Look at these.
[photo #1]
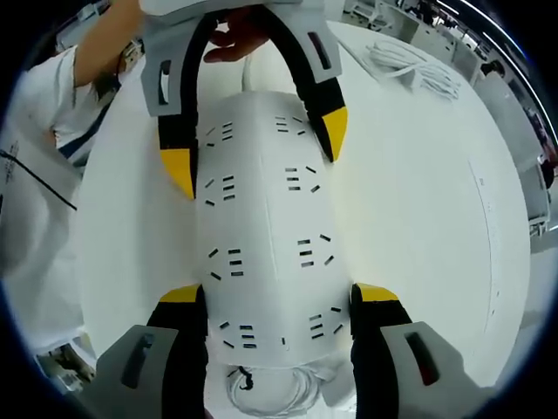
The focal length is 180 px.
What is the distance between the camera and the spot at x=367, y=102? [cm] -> 17.3
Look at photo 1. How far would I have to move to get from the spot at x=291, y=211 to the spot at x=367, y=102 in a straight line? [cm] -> 17.3
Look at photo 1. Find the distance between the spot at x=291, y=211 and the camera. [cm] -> 10.9
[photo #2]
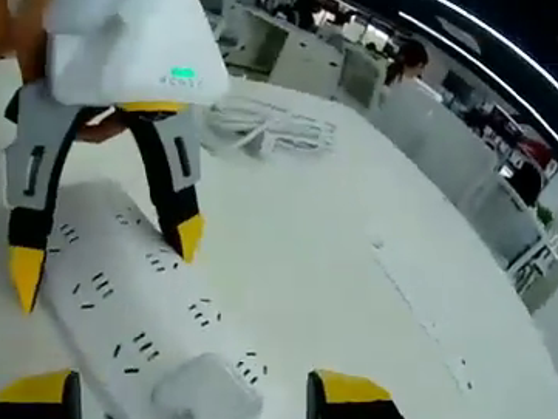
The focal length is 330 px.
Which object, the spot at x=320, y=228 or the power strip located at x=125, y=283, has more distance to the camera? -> spot at x=320, y=228
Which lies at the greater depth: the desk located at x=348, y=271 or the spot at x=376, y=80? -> spot at x=376, y=80
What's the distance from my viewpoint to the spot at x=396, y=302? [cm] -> 36.1
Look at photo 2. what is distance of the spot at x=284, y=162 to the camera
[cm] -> 47.1
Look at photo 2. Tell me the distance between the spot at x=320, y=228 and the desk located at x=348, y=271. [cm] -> 6.3
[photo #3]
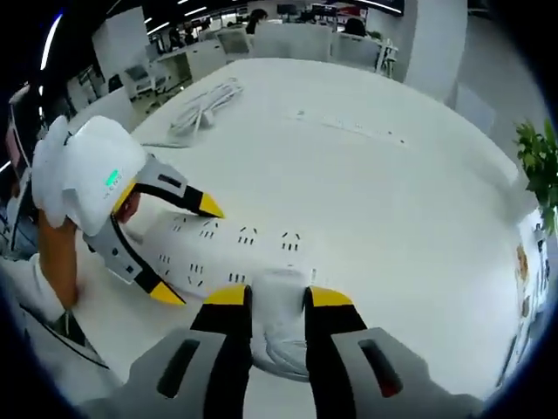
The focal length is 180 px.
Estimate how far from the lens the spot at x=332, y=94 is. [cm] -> 42.6
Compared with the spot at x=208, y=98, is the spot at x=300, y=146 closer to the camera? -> Yes
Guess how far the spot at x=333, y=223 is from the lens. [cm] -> 22.4
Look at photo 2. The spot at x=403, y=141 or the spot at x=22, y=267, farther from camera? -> spot at x=403, y=141
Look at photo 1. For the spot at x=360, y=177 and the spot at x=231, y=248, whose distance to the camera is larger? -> spot at x=360, y=177
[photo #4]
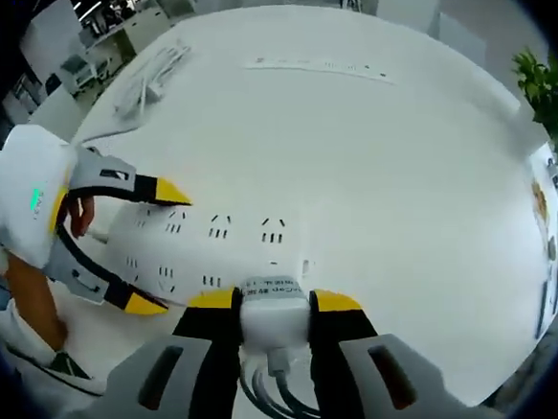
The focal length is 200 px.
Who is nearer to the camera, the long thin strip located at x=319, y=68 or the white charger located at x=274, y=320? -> white charger
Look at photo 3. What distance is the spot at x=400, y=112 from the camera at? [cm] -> 39.5
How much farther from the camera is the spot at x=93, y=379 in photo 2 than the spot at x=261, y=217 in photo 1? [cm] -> 4.1
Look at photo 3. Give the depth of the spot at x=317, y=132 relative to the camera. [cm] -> 32.5
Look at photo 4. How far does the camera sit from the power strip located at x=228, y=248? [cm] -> 16.9
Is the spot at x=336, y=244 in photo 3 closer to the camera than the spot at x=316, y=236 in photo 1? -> No
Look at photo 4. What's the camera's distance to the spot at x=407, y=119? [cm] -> 23.7
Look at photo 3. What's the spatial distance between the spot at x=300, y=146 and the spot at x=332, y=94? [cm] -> 26.7
